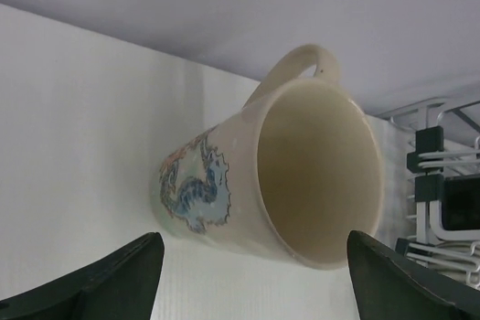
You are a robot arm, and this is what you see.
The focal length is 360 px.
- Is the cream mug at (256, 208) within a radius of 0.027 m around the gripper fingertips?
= Yes.
